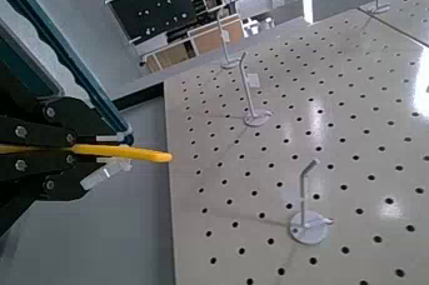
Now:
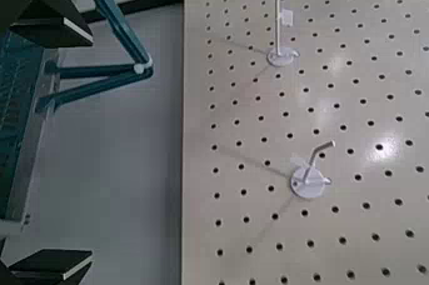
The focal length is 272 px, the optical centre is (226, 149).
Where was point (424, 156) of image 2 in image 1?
[419, 178]
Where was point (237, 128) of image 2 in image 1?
[225, 187]
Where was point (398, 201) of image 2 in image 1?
[410, 228]
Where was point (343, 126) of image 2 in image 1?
[330, 166]
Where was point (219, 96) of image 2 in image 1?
[204, 162]
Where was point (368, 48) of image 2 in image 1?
[333, 97]
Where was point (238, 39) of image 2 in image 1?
[215, 111]
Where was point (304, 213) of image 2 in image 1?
[313, 261]
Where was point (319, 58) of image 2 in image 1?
[292, 112]
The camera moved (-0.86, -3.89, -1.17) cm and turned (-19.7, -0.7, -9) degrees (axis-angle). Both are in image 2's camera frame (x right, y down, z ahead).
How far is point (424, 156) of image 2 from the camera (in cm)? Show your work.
In image 1: (419, 178)
Lens distortion: small
Corrected for the turn = (419, 178) rotated by (19.7, 0.7, 9) degrees = (425, 114)
Shift in y = 114 - 156 = -42 px
Pixels from centre = 114 - 149 = -35 px
Depth = (focal length · move down - pixels from centre · move ahead) / shift = (272 · (-3.89) - (-35) · (-1.17)) / (-42) = (-1058.08 - 40.95) / (-42) = -1099.03 / (-42) = 26.2 cm
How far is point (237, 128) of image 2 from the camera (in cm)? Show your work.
In image 1: (225, 187)
Lens distortion: small
Corrected for the turn = (225, 187) rotated by (19.7, 0.7, 9) degrees = (230, 92)
Shift in y = 92 - 128 = -36 px
Pixels from centre = 92 - 149 = -57 px
Depth = (focal length · move down - pixels from centre · move ahead) / shift = (272 · (-3.89) - (-57) · (-1.17)) / (-36) = (-1058.08 - 66.69) / (-36) = -1124.77 / (-36) = 31.2 cm
